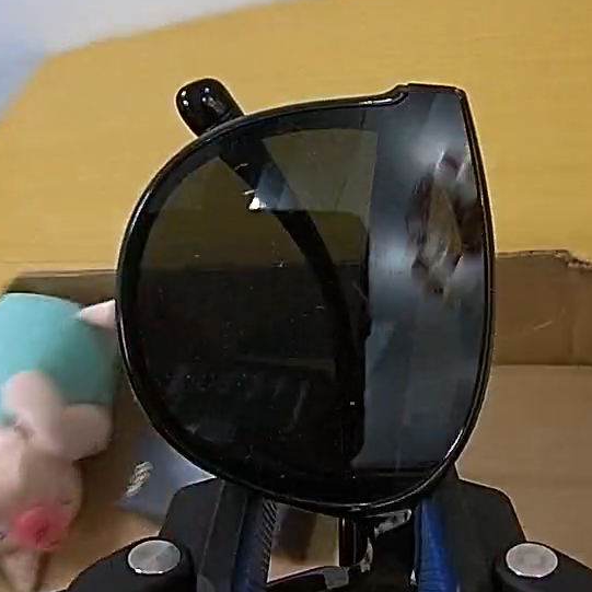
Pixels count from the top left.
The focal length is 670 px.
Q: If the frame were rotated by two half-turns, where would the dark lens sit relative to the pig plush, right or left?
A. left
B. right
A: B. right
Q: With the photo rotated by two full turns, is the pig plush to the right or left of the dark lens?
A. right
B. left
A: B. left
